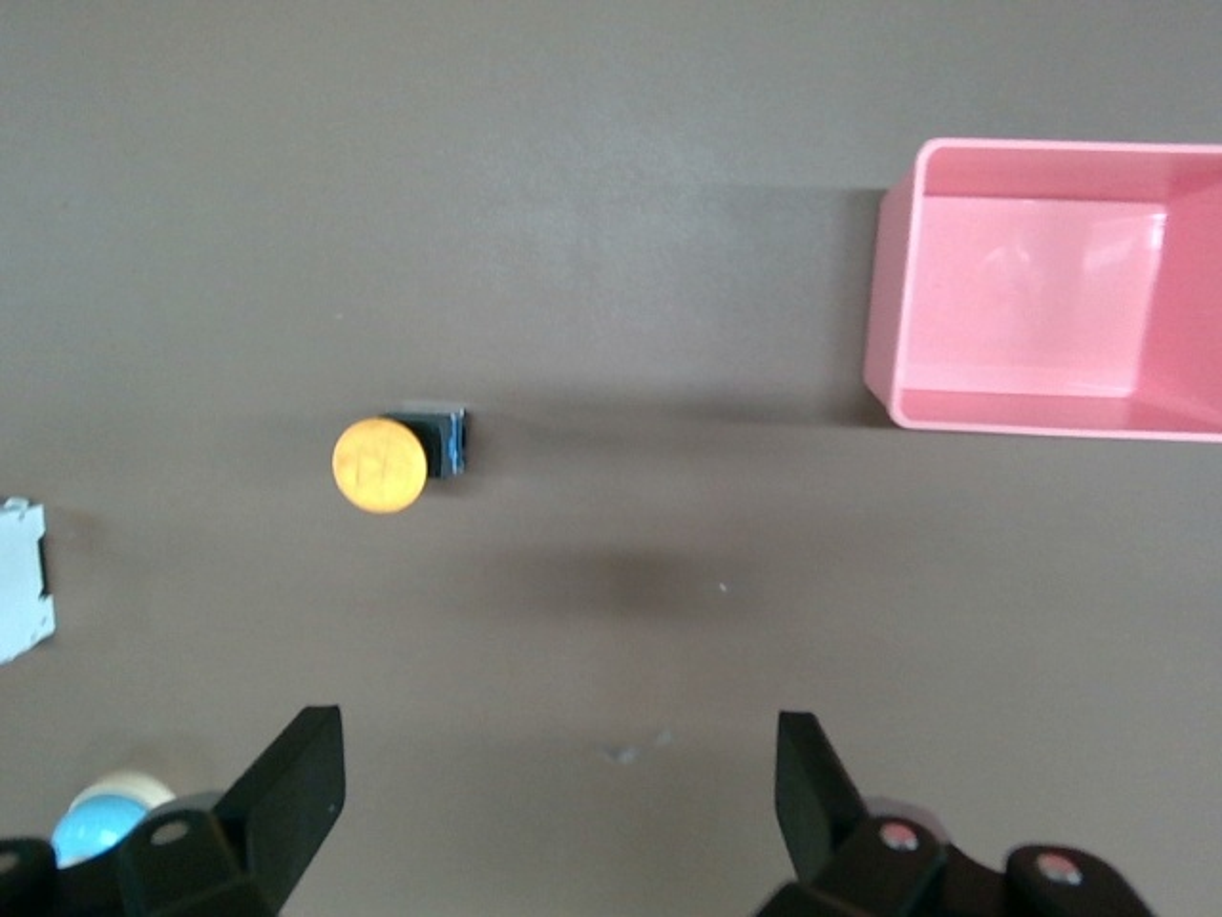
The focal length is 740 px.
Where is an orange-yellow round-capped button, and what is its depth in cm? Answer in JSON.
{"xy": [379, 467], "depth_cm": 29.9}
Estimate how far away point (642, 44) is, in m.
0.335
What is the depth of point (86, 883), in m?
0.103
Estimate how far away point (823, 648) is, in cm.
38.9
